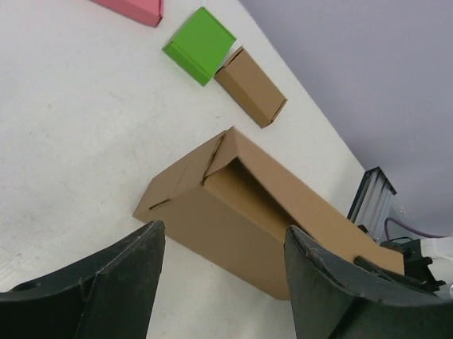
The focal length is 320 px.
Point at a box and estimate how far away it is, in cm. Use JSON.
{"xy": [241, 75], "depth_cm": 55.4}
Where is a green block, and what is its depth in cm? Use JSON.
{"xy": [198, 47], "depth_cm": 51.3}
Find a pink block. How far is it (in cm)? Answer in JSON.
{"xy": [147, 12], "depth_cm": 46.8}
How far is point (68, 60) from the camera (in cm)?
40.0
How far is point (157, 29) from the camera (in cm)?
50.4
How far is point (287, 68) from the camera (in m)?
0.701
